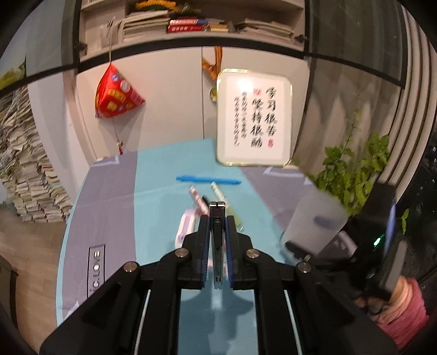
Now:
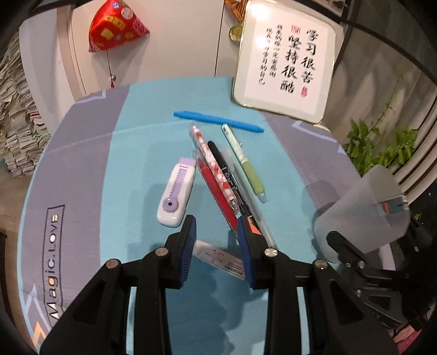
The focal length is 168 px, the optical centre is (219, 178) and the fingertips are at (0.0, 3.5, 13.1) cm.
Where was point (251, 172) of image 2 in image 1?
[232, 213]
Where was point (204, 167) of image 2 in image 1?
[200, 214]
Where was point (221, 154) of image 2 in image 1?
[211, 204]
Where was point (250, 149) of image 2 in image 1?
[231, 197]
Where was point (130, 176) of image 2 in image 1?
[153, 224]
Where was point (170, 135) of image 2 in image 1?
[175, 194]
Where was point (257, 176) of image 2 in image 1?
[237, 215]
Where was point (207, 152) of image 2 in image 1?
[202, 204]
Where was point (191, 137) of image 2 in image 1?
[190, 195]
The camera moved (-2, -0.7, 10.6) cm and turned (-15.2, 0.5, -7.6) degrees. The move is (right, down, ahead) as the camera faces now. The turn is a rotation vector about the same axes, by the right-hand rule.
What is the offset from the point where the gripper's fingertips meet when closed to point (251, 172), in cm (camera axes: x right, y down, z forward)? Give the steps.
Same point in image 1: (232, 213)
Lens distortion: small
With the camera's turn undone = (232, 213) rotated by (15.2, -0.5, 7.6) degrees = (229, 169)
Parallax in x = 229 − 251 = -22 px
Pixels from centre = 229 − 219 = 10 px
Depth = (focal length × move right − pixels from centre × move ahead) / parallax = (168 × (-2) − 10 × 10.6) / (-22) = (-336 − 106) / (-22) = -442 / (-22) = 20.1 cm
Right of the camera = (x − centre x) × depth / focal length = (251 − 219) × 20.1 / 168 = 3.8 cm
Down from the camera = (y − centre y) × depth / focal length = (172 − 178) × 20.1 / 168 = -0.7 cm
From the fingertips = (right, down, depth) − fingertips = (3.8, -0.7, 20.1) − (0.0, 3.5, 13.1) = (3.8, -4.2, 7.0) cm
Between the fingers? no
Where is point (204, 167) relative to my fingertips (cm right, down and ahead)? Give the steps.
Same point in image 1: (200, 214)
Lens distortion: small
With the camera's turn undone = (200, 214) rotated by (15.2, -0.5, 7.6) degrees = (197, 166)
Parallax in x = 197 − 204 = -7 px, too small to triangulate
Depth by eye ≈ 19.0 cm
Right of the camera = (x − centre x) × depth / focal length = (204 − 219) × 19.0 / 168 = -1.7 cm
Down from the camera = (y − centre y) × depth / focal length = (167 − 178) × 19.0 / 168 = -1.2 cm
From the fingertips = (right, down, depth) − fingertips = (-1.7, -1.2, 19.0) − (0.0, 3.5, 13.1) = (-1.7, -4.7, 5.9) cm
Between the fingers? no
